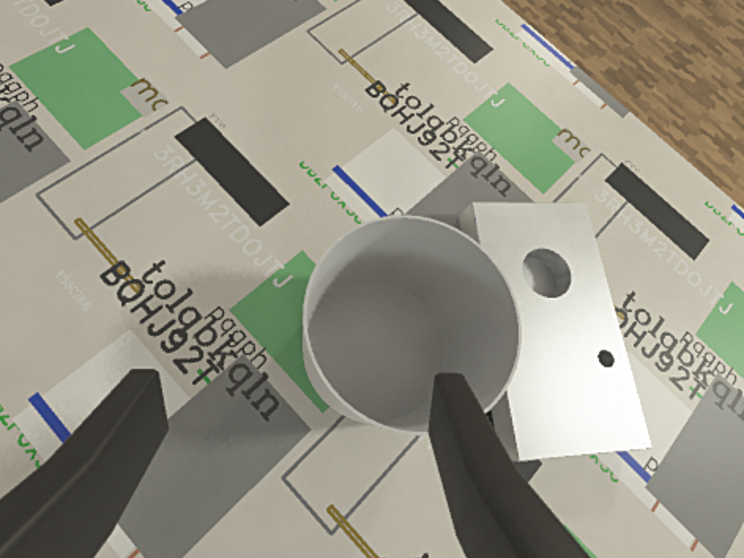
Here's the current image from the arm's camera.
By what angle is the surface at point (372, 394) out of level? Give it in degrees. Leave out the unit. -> 0
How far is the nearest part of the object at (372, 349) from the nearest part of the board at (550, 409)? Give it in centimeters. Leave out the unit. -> 2
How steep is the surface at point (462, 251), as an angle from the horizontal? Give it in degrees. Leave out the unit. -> 88
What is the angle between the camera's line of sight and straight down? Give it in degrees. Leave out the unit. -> 23
